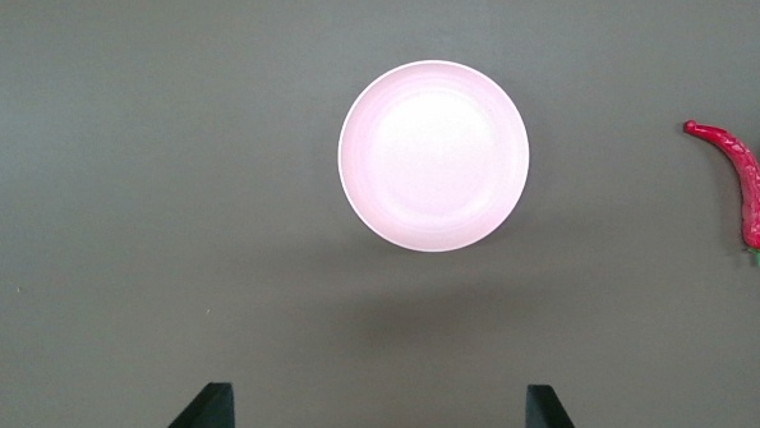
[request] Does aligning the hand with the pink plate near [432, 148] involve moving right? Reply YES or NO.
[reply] YES
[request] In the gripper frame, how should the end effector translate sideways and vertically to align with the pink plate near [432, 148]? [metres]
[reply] right 0.030 m / up 0.094 m
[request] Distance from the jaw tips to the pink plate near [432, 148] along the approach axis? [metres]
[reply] 0.371 m
